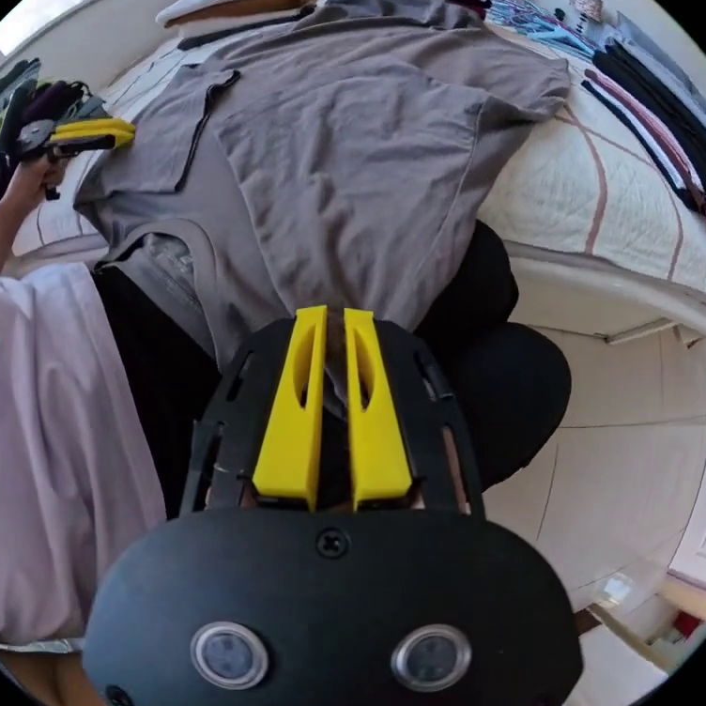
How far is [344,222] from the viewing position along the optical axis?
0.597 ft

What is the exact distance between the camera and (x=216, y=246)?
192 millimetres

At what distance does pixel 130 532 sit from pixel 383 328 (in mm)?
229

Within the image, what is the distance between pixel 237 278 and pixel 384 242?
114 millimetres

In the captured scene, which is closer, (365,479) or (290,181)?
(365,479)

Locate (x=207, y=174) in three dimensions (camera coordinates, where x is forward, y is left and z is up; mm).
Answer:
(210, 148, 186)

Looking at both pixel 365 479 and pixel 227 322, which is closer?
pixel 365 479

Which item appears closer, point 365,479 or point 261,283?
point 365,479

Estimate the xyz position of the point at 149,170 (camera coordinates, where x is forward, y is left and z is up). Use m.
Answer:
(0.217, 0.248, 0.226)

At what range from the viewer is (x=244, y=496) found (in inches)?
2.28

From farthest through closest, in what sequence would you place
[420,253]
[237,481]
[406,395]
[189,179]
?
[189,179] > [420,253] > [406,395] > [237,481]

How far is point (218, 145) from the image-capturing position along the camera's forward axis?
7.99 inches

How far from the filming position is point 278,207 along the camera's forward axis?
0.189m

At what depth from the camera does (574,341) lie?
72.1 cm

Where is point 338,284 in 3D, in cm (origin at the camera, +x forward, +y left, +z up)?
(17.9, 1.0, 4.7)

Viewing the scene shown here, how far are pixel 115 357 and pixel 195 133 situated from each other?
256mm

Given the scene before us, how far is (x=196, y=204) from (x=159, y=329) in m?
0.133

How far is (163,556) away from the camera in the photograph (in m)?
0.037

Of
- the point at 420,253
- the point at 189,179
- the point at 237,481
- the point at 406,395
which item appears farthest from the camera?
the point at 189,179

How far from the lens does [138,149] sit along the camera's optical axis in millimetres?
206

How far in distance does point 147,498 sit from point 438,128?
0.389 meters

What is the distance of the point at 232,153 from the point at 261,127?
0.040 m

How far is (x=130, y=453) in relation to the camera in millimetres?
145
